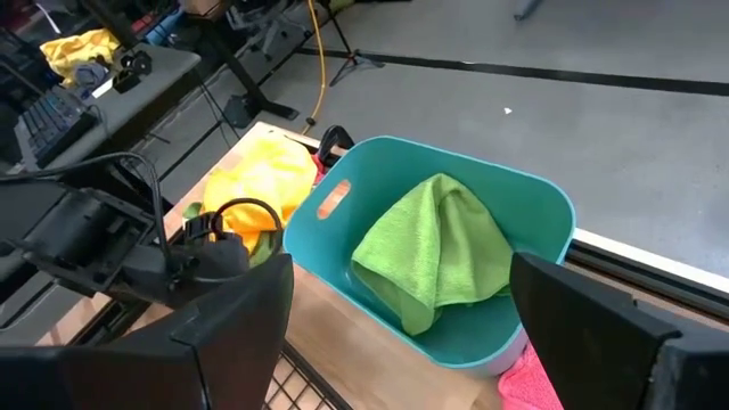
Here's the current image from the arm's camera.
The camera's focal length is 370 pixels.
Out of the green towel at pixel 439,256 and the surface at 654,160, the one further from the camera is the surface at 654,160.
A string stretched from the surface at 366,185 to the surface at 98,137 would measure 72.0 cm.
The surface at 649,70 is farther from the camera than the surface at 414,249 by 123.0 cm.
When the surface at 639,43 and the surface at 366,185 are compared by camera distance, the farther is the surface at 639,43.
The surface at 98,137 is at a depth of 83.8 cm.
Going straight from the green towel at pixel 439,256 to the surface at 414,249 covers 2.6 cm.
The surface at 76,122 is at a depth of 84.7 cm.
